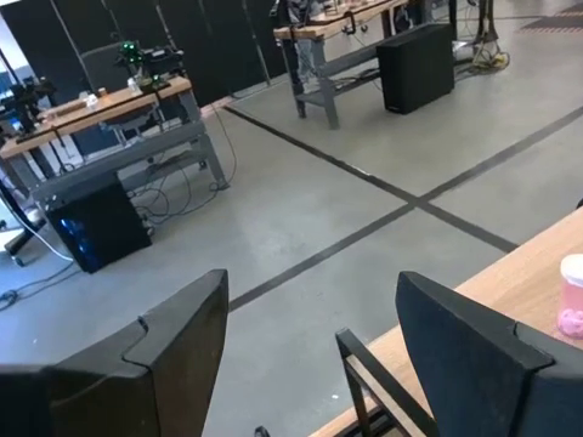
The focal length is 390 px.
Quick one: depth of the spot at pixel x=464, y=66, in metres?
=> I'd say 3.962 metres.
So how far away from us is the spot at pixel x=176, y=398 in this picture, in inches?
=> The depth is 2.7 inches.
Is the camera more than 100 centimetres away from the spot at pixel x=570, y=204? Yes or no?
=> yes
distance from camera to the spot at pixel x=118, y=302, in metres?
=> I'd estimate 2.172 metres.
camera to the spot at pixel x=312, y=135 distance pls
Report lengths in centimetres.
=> The depth is 354.2 centimetres.
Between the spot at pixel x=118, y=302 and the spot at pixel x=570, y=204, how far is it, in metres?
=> Best guess: 2.404 metres.
